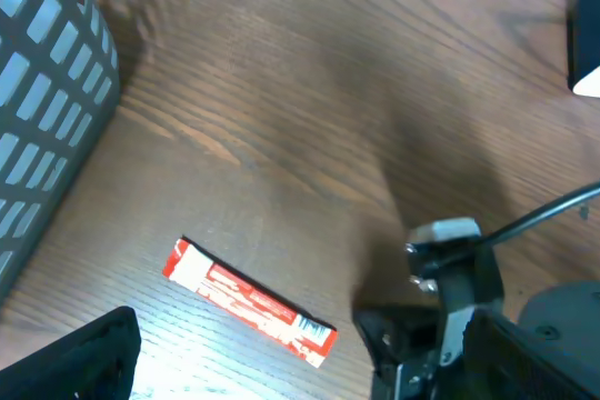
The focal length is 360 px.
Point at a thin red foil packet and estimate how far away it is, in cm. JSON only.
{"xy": [308, 338], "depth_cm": 31.5}
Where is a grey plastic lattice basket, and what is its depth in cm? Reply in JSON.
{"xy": [31, 77], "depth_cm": 19.5}
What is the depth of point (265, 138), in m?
0.334
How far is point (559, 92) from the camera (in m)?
0.377
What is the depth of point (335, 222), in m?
0.331
